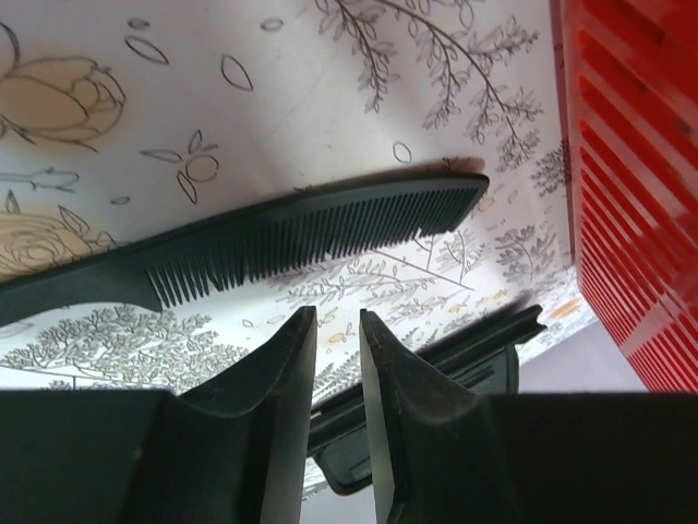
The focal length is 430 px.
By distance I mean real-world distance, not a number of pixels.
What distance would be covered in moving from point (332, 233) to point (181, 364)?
0.082 meters

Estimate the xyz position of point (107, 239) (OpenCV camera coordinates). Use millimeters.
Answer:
(-55, -6, 100)

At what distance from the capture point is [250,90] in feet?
0.279

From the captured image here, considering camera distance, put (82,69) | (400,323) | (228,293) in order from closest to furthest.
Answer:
1. (82,69)
2. (228,293)
3. (400,323)

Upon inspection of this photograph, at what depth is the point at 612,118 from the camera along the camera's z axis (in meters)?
0.106

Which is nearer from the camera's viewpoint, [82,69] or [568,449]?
[568,449]

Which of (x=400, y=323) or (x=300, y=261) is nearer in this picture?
(x=300, y=261)

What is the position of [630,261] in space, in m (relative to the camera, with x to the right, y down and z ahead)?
(0.108, -0.002, 0.157)

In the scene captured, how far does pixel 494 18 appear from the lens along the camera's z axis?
0.097 m

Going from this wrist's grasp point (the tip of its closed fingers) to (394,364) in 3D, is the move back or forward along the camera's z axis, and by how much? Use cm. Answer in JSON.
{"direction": "back", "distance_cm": 5.7}

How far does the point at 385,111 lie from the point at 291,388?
6.9cm

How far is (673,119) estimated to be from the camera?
8.1 centimetres

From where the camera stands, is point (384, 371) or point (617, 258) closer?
point (384, 371)

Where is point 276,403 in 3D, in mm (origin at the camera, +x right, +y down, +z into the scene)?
(-10, 22, 68)

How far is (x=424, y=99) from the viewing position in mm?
109

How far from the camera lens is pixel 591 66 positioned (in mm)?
99

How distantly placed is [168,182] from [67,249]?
0.093 feet

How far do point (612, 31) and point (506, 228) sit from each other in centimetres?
12.2

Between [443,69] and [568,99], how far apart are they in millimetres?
51

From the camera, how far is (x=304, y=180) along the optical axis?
11.3 cm

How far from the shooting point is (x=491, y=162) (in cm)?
14.7

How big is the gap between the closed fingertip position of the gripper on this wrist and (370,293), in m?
0.043

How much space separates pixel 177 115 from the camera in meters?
0.082

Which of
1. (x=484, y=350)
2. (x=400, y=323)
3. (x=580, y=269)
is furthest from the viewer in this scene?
(x=484, y=350)

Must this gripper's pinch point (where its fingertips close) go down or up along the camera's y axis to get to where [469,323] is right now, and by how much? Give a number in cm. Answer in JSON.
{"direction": "down", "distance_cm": 2.4}

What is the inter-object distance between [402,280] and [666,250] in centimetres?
9.8

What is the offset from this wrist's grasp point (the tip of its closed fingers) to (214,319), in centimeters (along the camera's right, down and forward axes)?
(-4.3, 0.1, 0.0)
